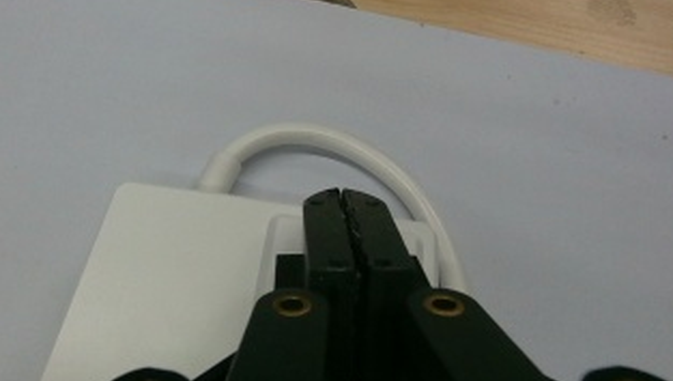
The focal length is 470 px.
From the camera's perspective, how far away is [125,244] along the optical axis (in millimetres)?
112

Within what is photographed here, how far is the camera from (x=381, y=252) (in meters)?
0.08

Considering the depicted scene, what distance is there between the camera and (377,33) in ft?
0.65

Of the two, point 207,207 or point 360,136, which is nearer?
point 207,207

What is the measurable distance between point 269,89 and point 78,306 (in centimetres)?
10.3

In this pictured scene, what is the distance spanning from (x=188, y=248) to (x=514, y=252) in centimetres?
9.9

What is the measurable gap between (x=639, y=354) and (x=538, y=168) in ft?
0.21

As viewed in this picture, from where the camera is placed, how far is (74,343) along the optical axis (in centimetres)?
9.9

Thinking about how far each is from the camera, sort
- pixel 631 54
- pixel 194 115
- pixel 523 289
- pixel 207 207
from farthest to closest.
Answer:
1. pixel 631 54
2. pixel 194 115
3. pixel 523 289
4. pixel 207 207

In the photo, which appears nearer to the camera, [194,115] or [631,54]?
[194,115]

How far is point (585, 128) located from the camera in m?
0.18

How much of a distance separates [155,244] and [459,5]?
201mm

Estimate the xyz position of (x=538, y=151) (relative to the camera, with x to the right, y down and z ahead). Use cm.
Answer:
(7.1, -1.4, 17.2)

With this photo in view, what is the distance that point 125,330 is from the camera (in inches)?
3.98

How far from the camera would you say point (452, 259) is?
0.462 ft

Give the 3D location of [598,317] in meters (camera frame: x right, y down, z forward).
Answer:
(0.076, 0.037, 0.142)

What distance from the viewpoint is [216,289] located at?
0.355 ft
